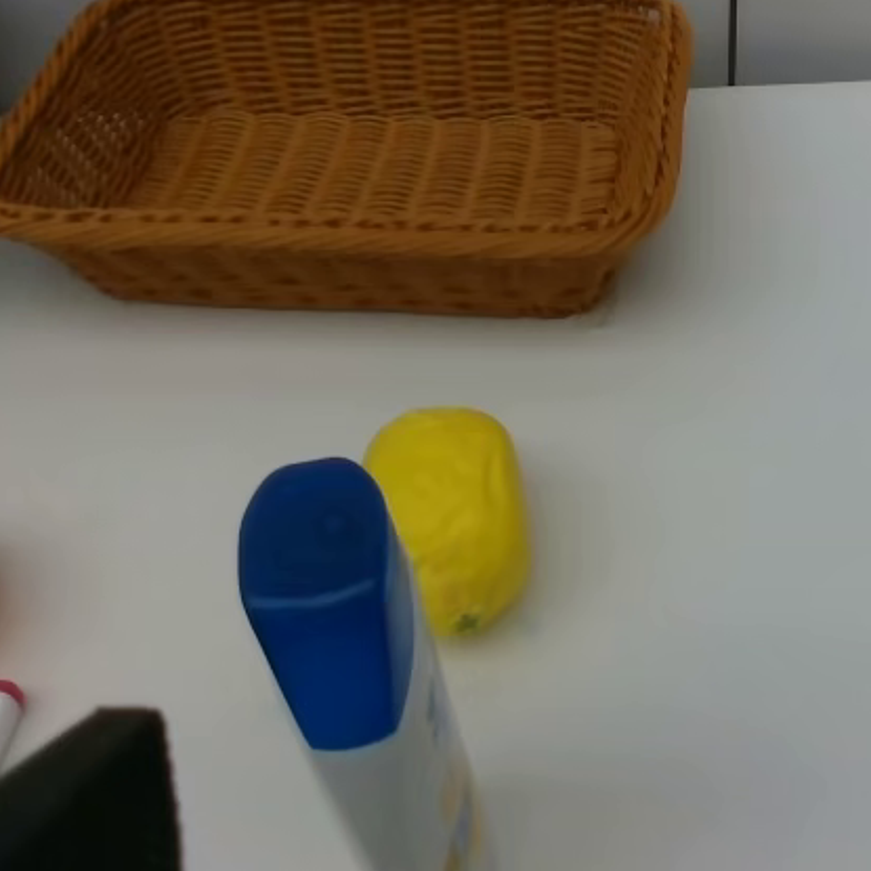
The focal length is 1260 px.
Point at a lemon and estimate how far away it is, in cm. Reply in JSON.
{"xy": [452, 517], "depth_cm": 41.4}
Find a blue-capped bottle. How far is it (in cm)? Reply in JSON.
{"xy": [366, 689], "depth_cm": 26.3}
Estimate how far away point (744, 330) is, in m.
0.55
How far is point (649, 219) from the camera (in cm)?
50.5
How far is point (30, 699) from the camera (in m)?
0.44
